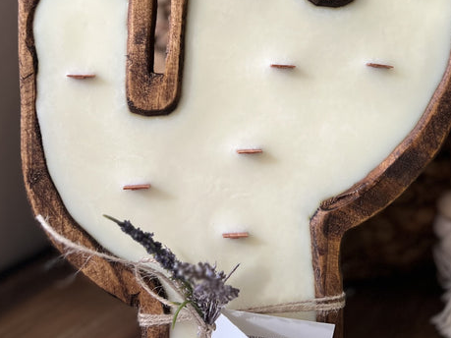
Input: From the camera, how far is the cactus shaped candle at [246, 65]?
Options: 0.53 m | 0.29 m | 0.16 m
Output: 0.53 m
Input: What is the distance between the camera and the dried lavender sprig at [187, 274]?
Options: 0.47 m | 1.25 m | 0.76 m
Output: 0.47 m
